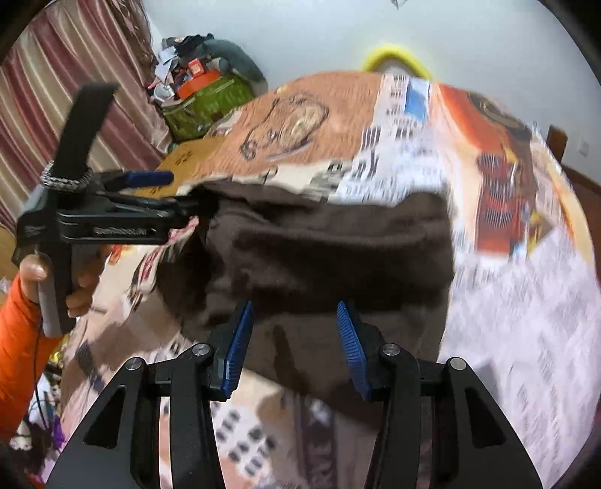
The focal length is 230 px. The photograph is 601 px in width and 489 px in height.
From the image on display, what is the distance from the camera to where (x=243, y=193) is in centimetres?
15.1

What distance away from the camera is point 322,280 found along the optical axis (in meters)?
0.136

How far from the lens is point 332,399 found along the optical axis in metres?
0.128

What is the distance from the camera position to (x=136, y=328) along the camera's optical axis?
0.216 meters

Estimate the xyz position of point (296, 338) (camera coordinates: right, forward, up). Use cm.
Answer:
(0.2, 14.4, -5.7)

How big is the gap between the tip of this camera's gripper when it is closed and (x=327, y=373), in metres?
0.049

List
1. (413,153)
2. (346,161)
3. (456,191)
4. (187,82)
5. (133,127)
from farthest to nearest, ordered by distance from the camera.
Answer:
(133,127) > (187,82) > (346,161) > (413,153) > (456,191)

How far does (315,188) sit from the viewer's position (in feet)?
0.872

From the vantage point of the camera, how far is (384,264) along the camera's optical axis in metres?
0.132

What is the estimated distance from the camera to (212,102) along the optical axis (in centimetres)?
115.3

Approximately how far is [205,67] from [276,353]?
1590 millimetres

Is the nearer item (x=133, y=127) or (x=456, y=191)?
(x=456, y=191)

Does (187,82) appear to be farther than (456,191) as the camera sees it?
Yes

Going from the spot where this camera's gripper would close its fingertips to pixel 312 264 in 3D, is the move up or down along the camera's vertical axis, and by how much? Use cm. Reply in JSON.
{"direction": "up", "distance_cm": 2.8}

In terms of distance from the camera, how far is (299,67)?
1.085 m

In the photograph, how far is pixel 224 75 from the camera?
3.742 ft

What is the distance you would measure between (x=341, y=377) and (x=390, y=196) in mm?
166

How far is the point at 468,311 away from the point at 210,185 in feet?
0.687

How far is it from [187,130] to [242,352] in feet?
5.704

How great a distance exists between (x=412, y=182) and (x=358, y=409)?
0.651 feet

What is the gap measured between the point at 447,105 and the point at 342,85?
0.861 ft

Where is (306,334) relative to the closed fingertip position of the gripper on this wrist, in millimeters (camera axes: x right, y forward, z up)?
(7, 13, -18)

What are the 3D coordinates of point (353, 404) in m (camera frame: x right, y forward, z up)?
(0.038, 0.121, -0.099)

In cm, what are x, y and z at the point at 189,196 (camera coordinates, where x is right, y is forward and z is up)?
(-7.7, 15.6, 4.0)

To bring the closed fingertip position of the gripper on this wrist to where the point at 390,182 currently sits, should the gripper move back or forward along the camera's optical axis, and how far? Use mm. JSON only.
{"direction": "forward", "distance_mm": 89}

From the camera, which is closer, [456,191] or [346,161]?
[456,191]

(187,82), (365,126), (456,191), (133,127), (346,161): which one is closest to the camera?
(456,191)
